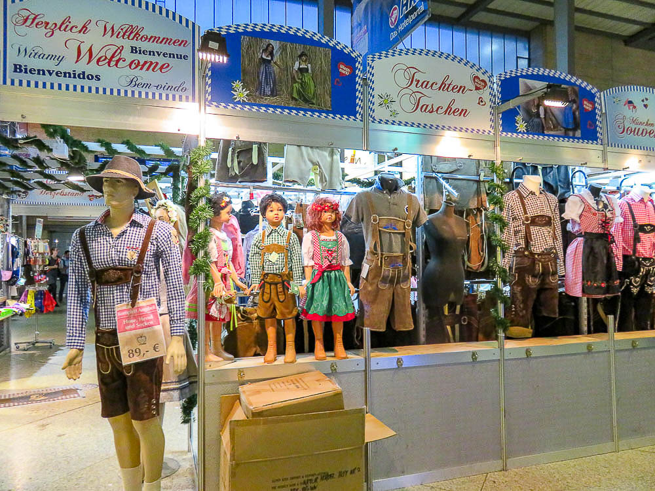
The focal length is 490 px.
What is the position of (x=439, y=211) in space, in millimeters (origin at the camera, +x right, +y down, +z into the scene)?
(930, -281, 4082)

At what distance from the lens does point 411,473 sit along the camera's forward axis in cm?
343

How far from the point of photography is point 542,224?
4012 mm

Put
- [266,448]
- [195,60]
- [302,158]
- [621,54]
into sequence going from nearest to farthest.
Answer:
1. [266,448]
2. [195,60]
3. [302,158]
4. [621,54]

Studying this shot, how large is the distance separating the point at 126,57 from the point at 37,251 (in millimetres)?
6801

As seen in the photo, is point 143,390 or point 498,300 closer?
point 143,390

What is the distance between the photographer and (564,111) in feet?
14.4

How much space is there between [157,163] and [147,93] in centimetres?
129

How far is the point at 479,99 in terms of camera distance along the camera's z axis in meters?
4.04

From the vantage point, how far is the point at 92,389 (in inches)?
225

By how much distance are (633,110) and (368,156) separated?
8.44ft

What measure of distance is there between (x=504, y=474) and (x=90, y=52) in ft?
13.0

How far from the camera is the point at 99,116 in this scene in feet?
9.71

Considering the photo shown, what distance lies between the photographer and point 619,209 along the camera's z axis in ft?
14.7

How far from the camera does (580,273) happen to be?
423 centimetres

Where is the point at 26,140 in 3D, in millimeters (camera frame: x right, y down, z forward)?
(-2198, -768, 3582)

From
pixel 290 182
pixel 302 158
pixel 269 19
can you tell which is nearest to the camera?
pixel 302 158

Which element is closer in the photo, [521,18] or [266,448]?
[266,448]

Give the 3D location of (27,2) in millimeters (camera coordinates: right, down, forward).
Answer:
(-1702, -1378, 2785)

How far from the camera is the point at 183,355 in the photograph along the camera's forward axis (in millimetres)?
2625

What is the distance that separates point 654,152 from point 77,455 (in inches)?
230

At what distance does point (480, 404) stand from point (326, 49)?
2861 mm

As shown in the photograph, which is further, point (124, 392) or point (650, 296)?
point (650, 296)
